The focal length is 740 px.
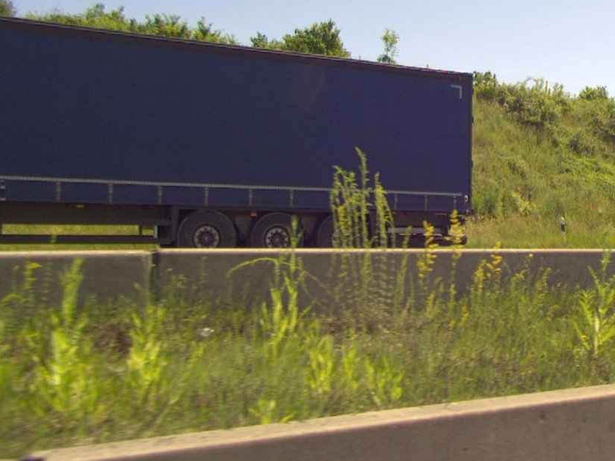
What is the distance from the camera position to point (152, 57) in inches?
543

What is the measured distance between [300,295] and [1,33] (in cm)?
1101

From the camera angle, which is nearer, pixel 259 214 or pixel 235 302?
pixel 235 302

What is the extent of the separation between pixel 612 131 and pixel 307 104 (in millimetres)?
28250

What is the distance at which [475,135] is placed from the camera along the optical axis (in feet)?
51.8

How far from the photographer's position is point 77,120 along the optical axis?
44.0 ft

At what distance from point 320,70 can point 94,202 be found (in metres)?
4.72

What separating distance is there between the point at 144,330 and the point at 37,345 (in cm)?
45

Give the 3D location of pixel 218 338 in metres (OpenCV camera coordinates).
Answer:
(-0.38, 0.47, 3.50)

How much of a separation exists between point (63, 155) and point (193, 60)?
105 inches

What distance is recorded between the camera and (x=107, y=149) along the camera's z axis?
13554mm

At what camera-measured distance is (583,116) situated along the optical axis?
3874 centimetres

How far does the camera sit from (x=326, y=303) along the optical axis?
3911 mm

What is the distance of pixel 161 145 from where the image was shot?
13.9 metres

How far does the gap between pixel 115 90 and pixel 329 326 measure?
1085 cm

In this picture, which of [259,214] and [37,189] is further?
[259,214]

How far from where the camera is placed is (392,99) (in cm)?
1526

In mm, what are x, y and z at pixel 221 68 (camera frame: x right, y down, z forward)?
(-1517, -2883, 14207)

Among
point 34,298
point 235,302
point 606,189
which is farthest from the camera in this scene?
point 606,189

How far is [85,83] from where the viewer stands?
13446mm

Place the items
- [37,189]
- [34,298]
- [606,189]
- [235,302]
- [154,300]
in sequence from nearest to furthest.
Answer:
[154,300] < [34,298] < [235,302] < [37,189] < [606,189]

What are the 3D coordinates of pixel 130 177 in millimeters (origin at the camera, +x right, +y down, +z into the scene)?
(-2958, -888, 13679)
